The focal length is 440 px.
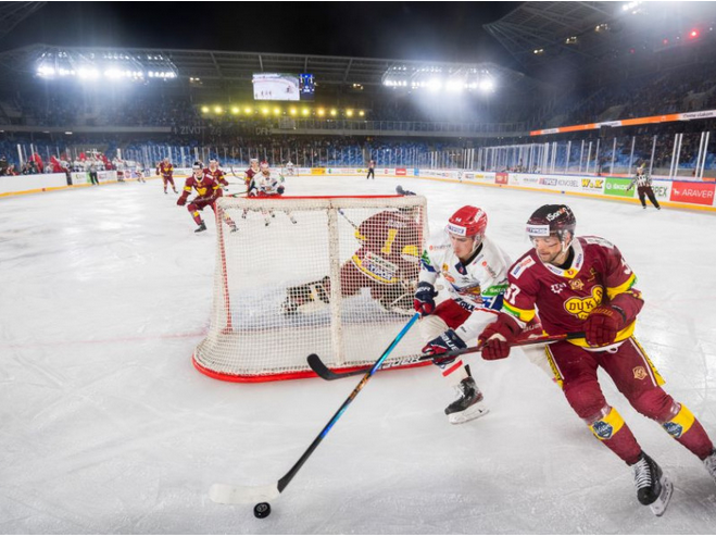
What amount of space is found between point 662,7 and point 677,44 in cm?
433

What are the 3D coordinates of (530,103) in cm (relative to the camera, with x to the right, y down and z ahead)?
(1435, -1363, 3525)

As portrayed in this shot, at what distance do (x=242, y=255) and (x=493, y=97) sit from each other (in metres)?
40.0

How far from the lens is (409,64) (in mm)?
31863

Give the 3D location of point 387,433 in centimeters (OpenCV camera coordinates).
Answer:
(17, 91, 240)

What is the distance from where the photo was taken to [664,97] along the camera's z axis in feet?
78.0

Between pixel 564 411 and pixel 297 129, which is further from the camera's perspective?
pixel 297 129

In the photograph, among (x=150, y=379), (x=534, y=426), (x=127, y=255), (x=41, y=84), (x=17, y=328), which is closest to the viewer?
(x=534, y=426)

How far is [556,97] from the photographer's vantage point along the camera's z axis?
3296 centimetres

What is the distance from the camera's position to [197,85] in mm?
37393

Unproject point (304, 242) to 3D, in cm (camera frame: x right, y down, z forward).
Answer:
(-49, -24, 411)

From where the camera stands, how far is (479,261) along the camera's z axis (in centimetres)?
249

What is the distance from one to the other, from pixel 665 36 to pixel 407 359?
30.5m

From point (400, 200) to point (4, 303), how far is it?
432 cm

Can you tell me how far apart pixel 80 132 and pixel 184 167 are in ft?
34.7

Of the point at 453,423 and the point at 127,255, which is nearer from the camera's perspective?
the point at 453,423

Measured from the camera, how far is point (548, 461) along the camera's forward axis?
213 cm

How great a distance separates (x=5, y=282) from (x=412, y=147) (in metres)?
34.7

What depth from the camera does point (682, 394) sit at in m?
2.72

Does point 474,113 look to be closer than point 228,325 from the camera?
No

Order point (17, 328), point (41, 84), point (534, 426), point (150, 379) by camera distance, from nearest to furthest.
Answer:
point (534, 426), point (150, 379), point (17, 328), point (41, 84)

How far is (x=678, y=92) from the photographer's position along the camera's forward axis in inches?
913

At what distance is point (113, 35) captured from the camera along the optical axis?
2741 cm
